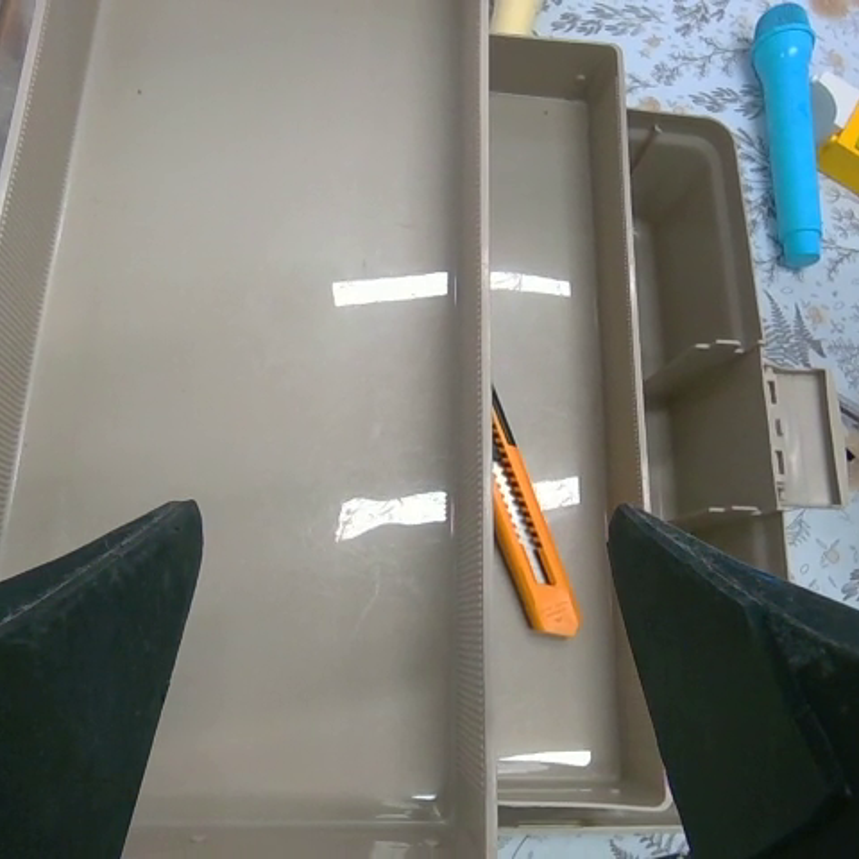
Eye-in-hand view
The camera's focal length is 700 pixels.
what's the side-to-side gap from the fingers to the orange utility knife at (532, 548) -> right by 2.3 inches
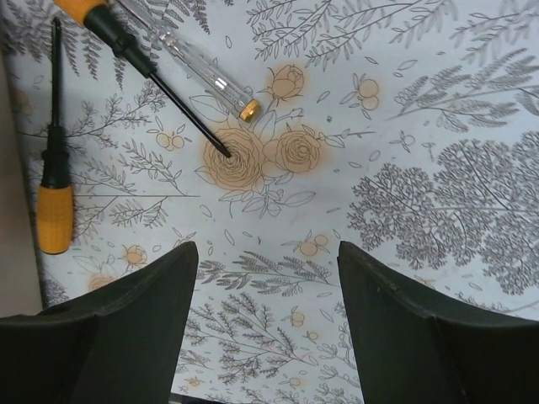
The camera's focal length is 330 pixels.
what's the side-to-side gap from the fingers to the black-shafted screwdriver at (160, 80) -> left by 2.5 inches
